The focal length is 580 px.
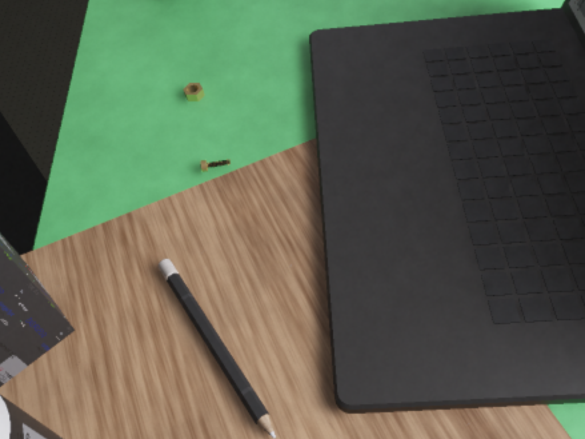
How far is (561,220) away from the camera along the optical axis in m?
0.397

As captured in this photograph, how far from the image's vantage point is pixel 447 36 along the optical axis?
520 mm

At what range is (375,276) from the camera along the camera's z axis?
0.385 metres

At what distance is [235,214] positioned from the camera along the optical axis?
43.9 cm

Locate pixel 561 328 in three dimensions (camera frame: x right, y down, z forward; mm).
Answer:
(162, 66, 355)

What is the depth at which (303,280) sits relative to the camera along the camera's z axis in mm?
402

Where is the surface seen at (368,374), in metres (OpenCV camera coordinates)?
(0.045, 0.091, 0.348)

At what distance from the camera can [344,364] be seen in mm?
353

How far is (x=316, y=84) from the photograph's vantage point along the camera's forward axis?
1.632 ft

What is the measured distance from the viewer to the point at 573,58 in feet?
1.606

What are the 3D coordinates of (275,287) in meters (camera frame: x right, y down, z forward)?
(-0.012, 0.047, 0.400)

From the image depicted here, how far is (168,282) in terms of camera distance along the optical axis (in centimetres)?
40.3
